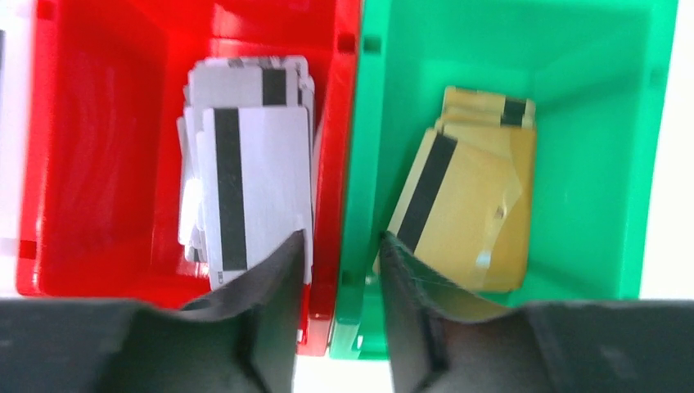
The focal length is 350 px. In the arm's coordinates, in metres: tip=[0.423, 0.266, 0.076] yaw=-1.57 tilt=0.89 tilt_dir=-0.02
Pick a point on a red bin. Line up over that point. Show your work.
Red bin: at (49, 164)
Spot straight below the gripper: (341, 237)
Gap right in the picture ≈ -0.115 m
Gap up in the picture ≈ 0.030 m
Picture right, in the arm's axes = (cos(yaw), sin(yaw)) = (cos(-1.57), sin(-1.57)) = (0.001, -1.000)
Picture up, in the arm's axes = (-sin(yaw), cos(yaw)) = (1.000, 0.001)
Move = gap right · picture right + gap up · picture up = -0.115 · (0.001, -1.000) + 0.030 · (1.000, 0.001) = (0.030, 0.115) m
Target = tip + move = (0.423, 0.266) + (0.030, 0.115) = (0.453, 0.381) m
Length of the move = √(0.030² + 0.115²) = 0.119 m
Already lined up (within 0.02 m)? 0.119 ≥ 0.02, so no
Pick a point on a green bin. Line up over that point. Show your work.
Green bin: at (651, 123)
Spot straight below the gripper: (341, 237)
Gap right in the picture ≈ 0.124 m
Gap up in the picture ≈ 0.047 m
Picture right, in the arm's axes = (cos(yaw), sin(yaw)) = (cos(-1.57), sin(-1.57)) = (0.001, -1.000)
Picture up, in the arm's axes = (-sin(yaw), cos(yaw)) = (1.000, 0.001)
Move = gap right · picture right + gap up · picture up = 0.124 · (0.001, -1.000) + 0.047 · (1.000, 0.001) = (0.047, -0.124) m
Target = tip + move = (0.423, 0.266) + (0.047, -0.124) = (0.470, 0.142) m
Length of the move = √(0.047² + (-0.124)²) = 0.133 m
Already lined up (within 0.02 m)? 0.133 ≥ 0.02, so no
